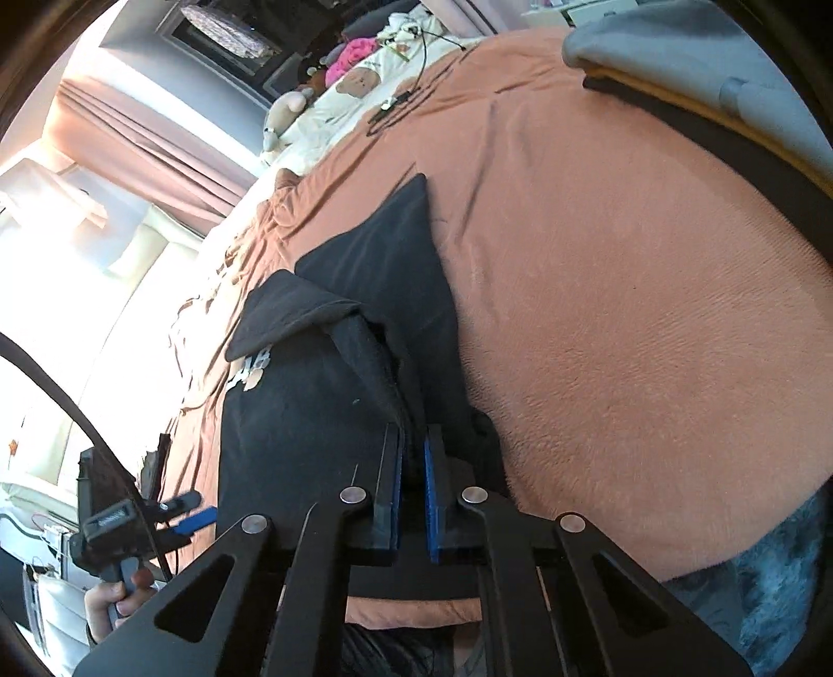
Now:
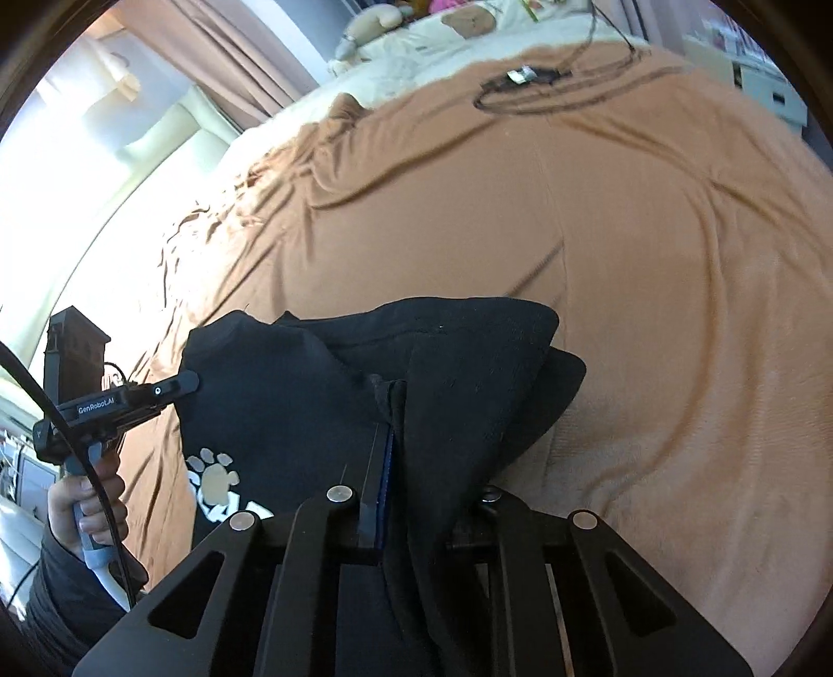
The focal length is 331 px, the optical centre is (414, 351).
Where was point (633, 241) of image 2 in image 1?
[443, 143]
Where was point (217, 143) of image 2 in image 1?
[187, 252]
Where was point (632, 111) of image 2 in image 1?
[451, 89]
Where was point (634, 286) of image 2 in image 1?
[443, 157]
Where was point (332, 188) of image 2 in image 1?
[292, 223]
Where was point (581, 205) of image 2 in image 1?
[419, 147]
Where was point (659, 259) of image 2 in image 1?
[455, 141]
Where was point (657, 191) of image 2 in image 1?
[458, 118]
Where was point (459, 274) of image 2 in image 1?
[368, 206]
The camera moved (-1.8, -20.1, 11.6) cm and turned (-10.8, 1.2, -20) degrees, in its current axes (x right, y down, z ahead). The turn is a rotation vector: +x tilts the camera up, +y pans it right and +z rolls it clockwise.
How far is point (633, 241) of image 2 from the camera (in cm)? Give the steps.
In image 1: (443, 143)
Lens distortion: too large to triangulate
Estimated depth ≈ 16.1 cm
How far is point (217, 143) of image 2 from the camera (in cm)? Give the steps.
In image 1: (187, 252)
Lens distortion: too large to triangulate
Estimated depth ≈ 110.3 cm
